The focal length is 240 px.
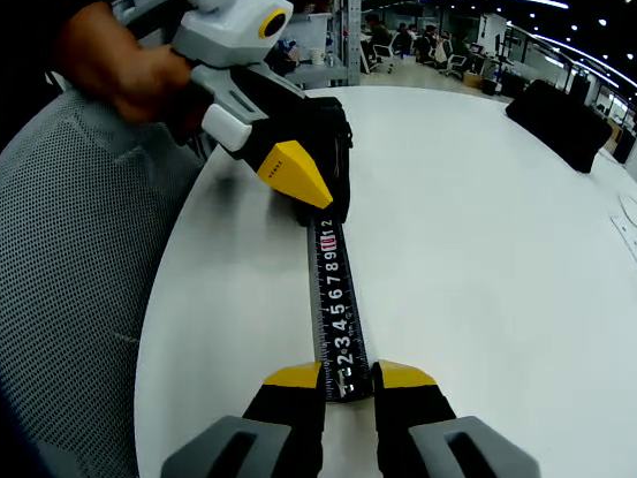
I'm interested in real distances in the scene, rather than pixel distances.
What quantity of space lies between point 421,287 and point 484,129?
1.117 feet

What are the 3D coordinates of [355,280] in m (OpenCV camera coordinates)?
(0.024, 0.027, 0.159)

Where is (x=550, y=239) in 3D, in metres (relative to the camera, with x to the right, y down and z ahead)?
(0.225, -0.003, 0.159)

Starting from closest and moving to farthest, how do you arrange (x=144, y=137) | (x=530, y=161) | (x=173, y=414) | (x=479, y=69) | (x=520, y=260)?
(x=173, y=414)
(x=520, y=260)
(x=144, y=137)
(x=530, y=161)
(x=479, y=69)

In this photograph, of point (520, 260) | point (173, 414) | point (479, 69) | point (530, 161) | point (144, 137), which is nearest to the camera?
point (173, 414)

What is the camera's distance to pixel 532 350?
4.09 inches

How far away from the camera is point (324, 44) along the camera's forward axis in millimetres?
892

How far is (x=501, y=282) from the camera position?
141mm

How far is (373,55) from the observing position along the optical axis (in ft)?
10.50

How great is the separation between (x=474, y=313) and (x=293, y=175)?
0.15m

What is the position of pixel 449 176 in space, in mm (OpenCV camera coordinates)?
(136, -67, 225)

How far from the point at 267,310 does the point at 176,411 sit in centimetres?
9.7

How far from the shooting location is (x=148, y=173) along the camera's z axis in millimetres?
216

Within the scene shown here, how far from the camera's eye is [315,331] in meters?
0.14

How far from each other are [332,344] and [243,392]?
61 mm

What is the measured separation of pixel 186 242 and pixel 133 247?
0.202ft

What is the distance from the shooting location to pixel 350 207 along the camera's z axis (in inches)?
8.01

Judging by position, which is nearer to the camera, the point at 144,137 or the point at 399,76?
the point at 144,137

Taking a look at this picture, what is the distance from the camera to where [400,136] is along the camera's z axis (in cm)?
28.5

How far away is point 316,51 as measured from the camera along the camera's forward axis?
0.88 metres

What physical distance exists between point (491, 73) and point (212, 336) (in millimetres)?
5199

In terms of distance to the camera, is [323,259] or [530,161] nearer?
[323,259]

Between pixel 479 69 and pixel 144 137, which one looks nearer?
pixel 144 137
